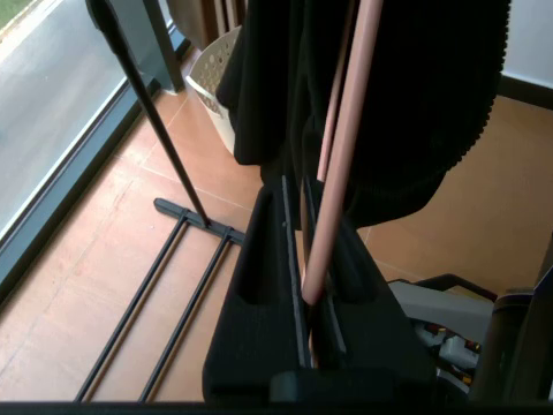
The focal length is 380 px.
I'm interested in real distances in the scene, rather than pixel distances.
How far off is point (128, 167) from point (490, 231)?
1242mm

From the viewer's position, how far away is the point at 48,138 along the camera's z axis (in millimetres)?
1228

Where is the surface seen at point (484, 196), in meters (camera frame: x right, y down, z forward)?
(0.693, -0.036, 1.262)

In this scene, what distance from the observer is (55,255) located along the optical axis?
3.908 ft

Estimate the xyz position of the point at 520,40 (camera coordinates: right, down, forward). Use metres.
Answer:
(0.834, -0.572, 1.294)

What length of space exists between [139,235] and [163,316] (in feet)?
0.919

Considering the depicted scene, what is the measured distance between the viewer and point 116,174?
1.317 meters

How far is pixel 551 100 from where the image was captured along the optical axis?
4.493 ft

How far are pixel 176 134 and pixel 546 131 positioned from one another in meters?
1.352

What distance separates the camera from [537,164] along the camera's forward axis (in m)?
1.315

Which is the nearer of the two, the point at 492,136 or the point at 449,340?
the point at 449,340

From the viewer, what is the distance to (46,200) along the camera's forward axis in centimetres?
122.5

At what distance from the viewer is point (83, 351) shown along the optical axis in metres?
1.068

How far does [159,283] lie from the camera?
114.6 cm

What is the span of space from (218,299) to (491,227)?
2.946 feet

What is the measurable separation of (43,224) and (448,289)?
4.032 ft

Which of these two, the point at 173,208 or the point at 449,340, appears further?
the point at 173,208

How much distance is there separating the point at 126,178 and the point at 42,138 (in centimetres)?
28.9

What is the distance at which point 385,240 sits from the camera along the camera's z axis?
119.3 centimetres

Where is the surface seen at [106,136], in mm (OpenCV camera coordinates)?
(-611, -254, 1325)

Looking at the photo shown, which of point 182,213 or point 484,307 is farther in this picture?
point 182,213
